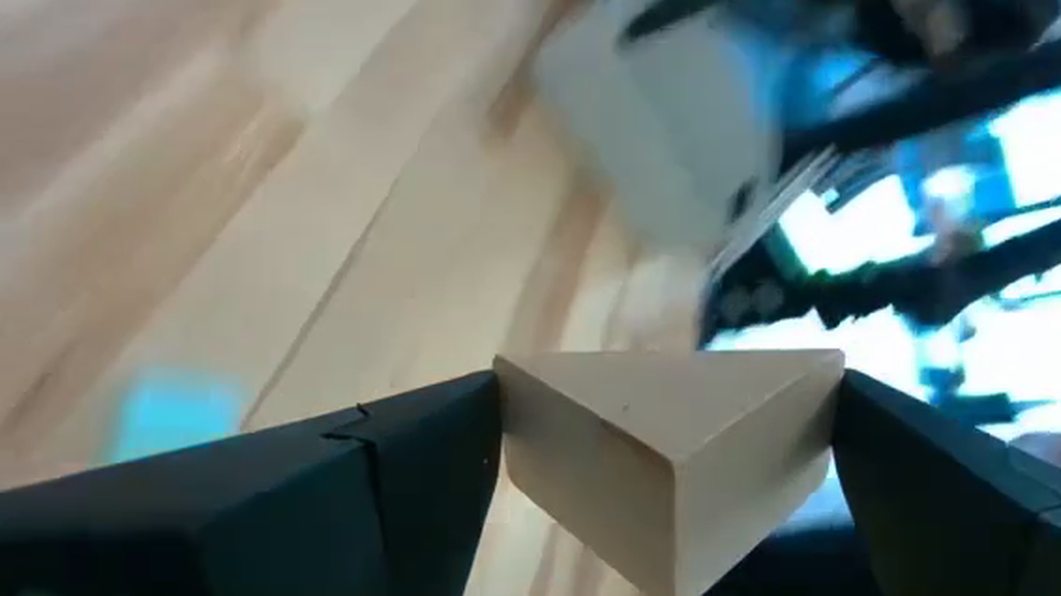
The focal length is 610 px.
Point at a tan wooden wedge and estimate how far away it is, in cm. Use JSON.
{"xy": [668, 443], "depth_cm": 8.1}
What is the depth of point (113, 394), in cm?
18.7
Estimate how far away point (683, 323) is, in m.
0.51
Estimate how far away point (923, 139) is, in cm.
51.8
